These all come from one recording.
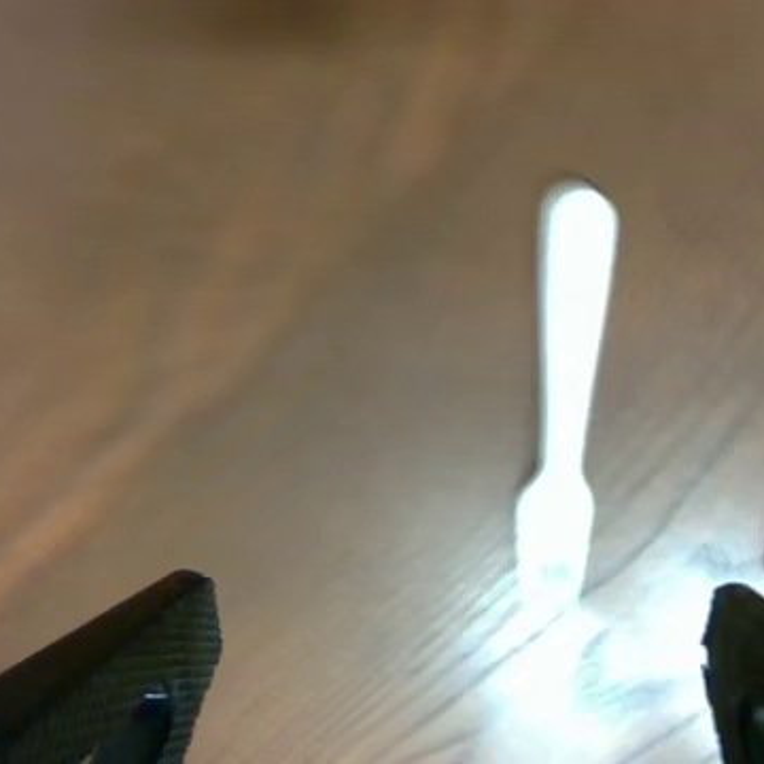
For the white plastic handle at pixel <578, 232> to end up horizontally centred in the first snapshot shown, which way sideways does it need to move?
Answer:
Left
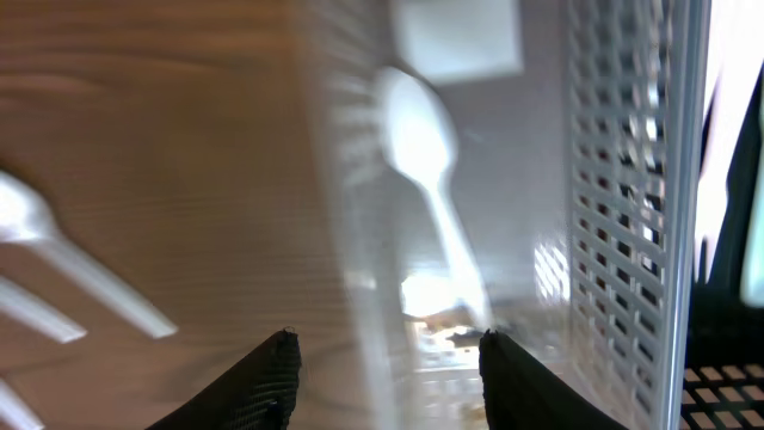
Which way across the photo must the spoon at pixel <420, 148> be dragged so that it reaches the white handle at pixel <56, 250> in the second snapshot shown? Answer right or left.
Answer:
Left
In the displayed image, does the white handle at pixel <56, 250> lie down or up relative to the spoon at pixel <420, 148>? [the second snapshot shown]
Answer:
Down
